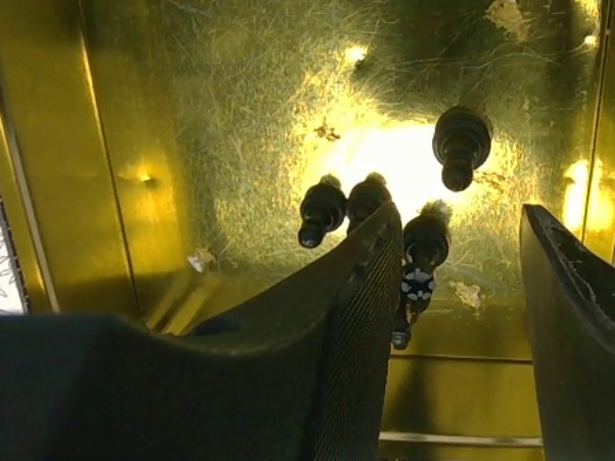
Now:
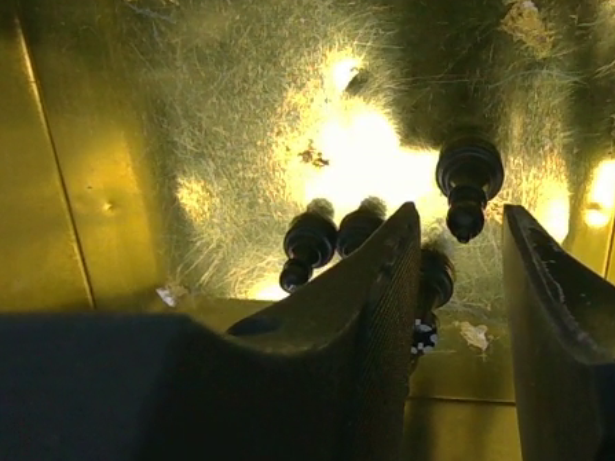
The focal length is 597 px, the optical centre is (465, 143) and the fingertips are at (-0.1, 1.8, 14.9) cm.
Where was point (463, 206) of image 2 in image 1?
[455, 164]
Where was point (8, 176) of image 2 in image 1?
[68, 150]
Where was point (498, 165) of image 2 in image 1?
[486, 136]
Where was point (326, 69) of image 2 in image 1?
[338, 55]
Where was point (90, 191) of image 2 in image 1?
[132, 167]
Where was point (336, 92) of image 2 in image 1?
[346, 75]
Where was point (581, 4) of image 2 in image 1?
out of view
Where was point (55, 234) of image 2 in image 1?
[102, 205]
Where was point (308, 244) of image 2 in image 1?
[323, 208]
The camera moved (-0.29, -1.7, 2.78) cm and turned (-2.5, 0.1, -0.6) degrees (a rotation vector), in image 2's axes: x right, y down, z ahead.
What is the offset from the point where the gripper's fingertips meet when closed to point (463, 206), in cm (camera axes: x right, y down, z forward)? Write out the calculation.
Match in image 1: (455, 164)
Lens distortion: small
With the camera's turn undone = (455, 164) rotated by (2.5, -0.1, 0.6) degrees = (454, 138)
Disparity in y = 138 - 206 = -68 px
Pixels from centre = 138 - 143 = -5 px
Depth = (focal length · move down - pixels from centre · move ahead) / disparity = (597 · (-1.7) - (-5) · 2.78) / (-68) = (-1014.9 - (-13.9)) / (-68) = -1001 / (-68) = 14.7 cm
Right of the camera = (x - centre x) · depth / focal length = (463 - 465) · 14.7 / 597 = 0.0 cm
Down from the camera = (y - centre y) · depth / focal length = (206 - 143) · 14.7 / 597 = 1.6 cm
Offset = (right, down, depth) - fingertips = (0.0, 1.6, 14.7) - (-0.1, 1.8, 14.9) = (0.1, -0.2, -0.2) cm
Between the fingers? yes
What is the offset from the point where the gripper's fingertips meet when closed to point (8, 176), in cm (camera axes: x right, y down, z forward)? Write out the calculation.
Match in image 1: (68, 150)
Lens distortion: small
With the camera's turn undone = (68, 150) rotated by (2.5, -0.1, 0.6) degrees = (66, 120)
Disparity in x = 66 - 8 = 58 px
Pixels from centre = 66 - 465 = -399 px
Depth = (focal length · move right - pixels from centre · move ahead) / disparity = (597 · (-0.29) - (-399) · 2.78) / 58 = (-173.13 - (-1109.22)) / 58 = 936.09 / 58 = 16.1 cm
Right of the camera ≈ -12.5 cm
Down from the camera ≈ 0.9 cm
Offset = (right, down, depth) - fingertips = (-12.5, 0.9, 16.1) - (-0.1, 1.8, 14.9) = (-12.4, -0.9, 1.2) cm
Between the fingers? no
